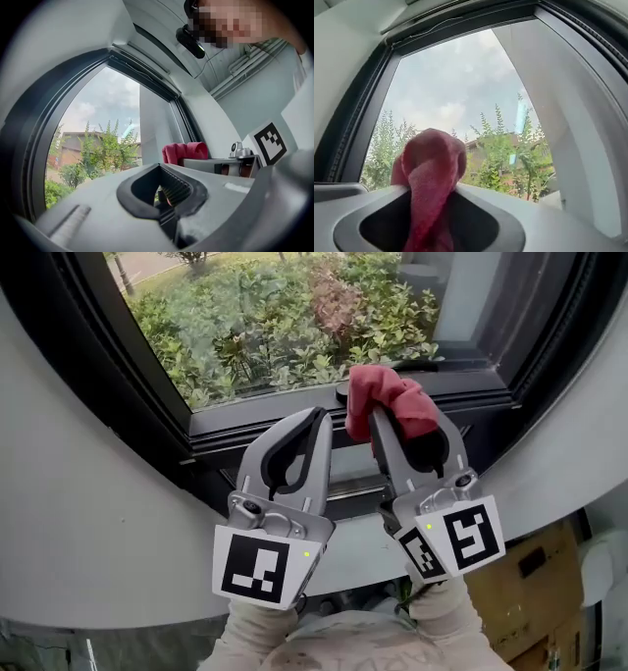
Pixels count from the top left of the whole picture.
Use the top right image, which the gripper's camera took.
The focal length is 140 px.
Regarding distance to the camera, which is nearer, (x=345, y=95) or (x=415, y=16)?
(x=345, y=95)

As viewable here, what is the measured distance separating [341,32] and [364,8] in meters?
0.229

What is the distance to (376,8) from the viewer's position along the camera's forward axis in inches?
17.44

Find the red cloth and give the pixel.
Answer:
(428, 224)

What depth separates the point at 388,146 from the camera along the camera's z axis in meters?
2.642

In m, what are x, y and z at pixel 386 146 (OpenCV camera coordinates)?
(-1.826, 0.481, 2.637)

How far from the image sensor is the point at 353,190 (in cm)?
9.9

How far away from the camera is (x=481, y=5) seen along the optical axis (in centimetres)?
42.9

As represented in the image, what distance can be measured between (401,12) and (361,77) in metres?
0.691

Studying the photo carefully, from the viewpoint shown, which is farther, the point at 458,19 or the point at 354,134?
the point at 458,19

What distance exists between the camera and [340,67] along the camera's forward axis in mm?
278

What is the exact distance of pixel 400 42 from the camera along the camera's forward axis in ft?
1.590

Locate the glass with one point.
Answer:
(465, 106)

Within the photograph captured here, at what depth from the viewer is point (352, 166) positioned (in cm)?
26.2

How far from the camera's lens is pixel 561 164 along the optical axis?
31.58 inches

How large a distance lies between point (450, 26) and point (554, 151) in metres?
0.942

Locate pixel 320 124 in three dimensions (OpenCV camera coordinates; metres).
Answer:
(-0.363, 0.002, 0.214)

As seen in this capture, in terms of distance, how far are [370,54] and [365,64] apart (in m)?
0.063

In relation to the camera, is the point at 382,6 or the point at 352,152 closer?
the point at 352,152
